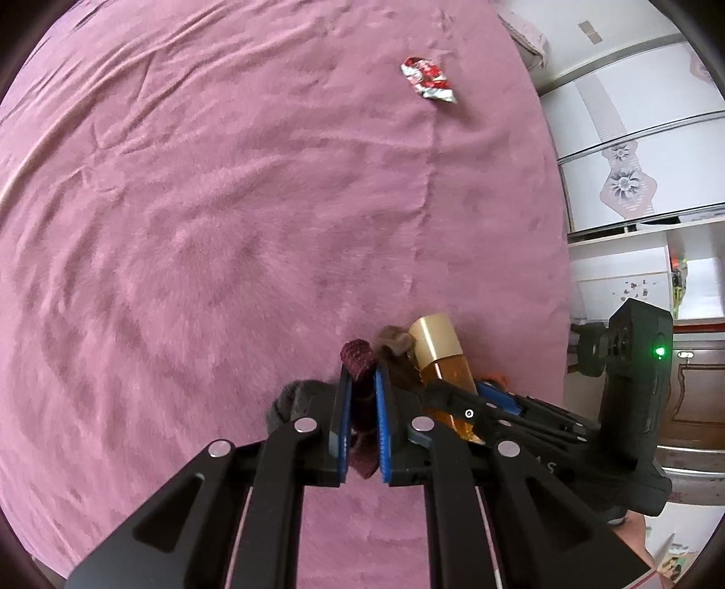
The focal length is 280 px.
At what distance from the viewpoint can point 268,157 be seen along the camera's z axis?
0.193 meters

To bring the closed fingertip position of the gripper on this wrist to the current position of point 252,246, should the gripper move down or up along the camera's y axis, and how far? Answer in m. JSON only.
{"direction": "up", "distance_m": 0.075}

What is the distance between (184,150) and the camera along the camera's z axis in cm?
16.3

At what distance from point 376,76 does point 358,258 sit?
0.224 meters

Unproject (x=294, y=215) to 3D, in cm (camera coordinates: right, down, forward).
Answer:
(-5.3, -6.6, 20.1)

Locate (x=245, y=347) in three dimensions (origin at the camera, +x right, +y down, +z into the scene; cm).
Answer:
(-8.2, 3.1, 18.0)

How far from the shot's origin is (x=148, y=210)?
0.152 m

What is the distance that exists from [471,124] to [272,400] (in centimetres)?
38.9

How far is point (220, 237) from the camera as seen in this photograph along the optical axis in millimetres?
177

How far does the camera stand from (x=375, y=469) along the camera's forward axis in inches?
4.64

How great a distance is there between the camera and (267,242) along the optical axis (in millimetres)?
191

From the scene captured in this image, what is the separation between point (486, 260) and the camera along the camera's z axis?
0.940 ft

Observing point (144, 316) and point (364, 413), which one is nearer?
point (364, 413)

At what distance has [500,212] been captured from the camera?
30.6 centimetres

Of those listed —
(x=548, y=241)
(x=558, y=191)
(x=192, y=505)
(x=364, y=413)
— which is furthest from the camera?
(x=558, y=191)

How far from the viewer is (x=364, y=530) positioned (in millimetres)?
203

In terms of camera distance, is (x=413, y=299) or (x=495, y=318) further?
(x=495, y=318)

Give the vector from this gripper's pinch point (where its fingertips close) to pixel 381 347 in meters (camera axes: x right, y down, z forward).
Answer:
(0.013, -0.001, 0.080)

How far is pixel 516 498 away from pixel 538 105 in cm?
76.0

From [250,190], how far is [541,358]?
0.407 meters

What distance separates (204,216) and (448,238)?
0.219 meters

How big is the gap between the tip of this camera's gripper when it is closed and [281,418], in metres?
0.072

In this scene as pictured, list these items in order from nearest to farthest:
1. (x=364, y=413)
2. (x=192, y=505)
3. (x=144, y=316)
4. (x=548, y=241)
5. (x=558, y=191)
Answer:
(x=192, y=505)
(x=364, y=413)
(x=144, y=316)
(x=548, y=241)
(x=558, y=191)

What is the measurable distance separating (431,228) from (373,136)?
10.6 cm

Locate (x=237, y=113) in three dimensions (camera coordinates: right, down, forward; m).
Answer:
(-0.109, -0.164, 0.181)

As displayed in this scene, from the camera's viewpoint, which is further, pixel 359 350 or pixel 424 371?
pixel 424 371

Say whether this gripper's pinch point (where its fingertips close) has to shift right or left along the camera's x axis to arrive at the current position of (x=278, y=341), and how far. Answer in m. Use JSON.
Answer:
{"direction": "left", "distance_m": 0.060}
